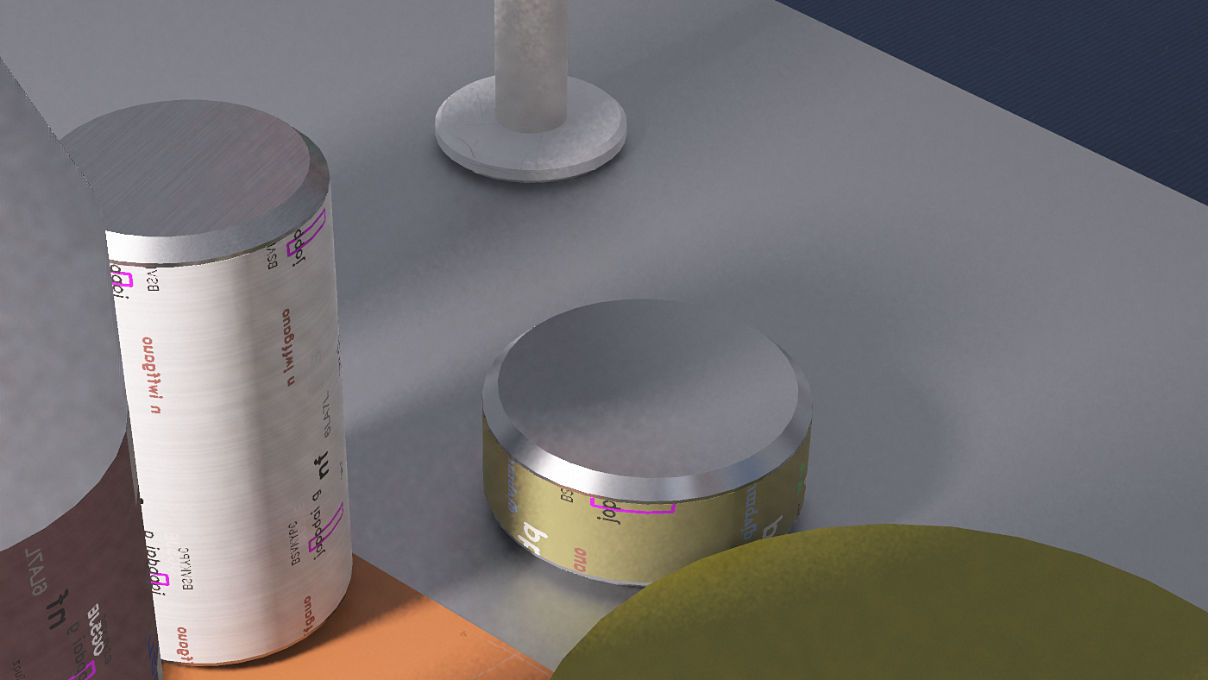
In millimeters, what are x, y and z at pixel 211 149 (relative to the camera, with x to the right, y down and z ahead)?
(-86, -42, 495)

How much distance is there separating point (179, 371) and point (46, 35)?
35.1 cm

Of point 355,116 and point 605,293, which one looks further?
point 355,116

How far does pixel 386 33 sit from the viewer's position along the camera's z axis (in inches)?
31.58

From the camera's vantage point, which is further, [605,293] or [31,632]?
[605,293]

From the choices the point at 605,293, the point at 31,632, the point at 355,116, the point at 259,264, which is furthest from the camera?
the point at 355,116

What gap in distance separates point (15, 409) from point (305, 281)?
159mm

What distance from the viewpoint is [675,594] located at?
54.0cm

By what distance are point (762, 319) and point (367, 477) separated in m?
0.134

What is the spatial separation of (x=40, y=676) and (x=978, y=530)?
293 mm

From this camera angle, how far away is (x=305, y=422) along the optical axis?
1.661 ft

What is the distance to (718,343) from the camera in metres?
0.589

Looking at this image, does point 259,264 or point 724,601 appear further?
point 724,601

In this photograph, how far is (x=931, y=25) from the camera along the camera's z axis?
110.02 inches

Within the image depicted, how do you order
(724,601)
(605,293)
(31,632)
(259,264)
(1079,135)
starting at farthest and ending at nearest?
(1079,135) → (605,293) → (724,601) → (259,264) → (31,632)

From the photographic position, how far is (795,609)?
0.541m

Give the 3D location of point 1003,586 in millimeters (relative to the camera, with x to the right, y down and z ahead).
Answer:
(97, 60, 548)

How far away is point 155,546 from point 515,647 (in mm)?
92

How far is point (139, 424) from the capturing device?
0.490 m

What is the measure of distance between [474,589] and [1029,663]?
5.41 inches

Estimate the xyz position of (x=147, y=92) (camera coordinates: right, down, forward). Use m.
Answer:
(-0.155, -0.084, 0.763)

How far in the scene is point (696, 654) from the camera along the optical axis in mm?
527

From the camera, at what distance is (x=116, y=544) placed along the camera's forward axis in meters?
0.367
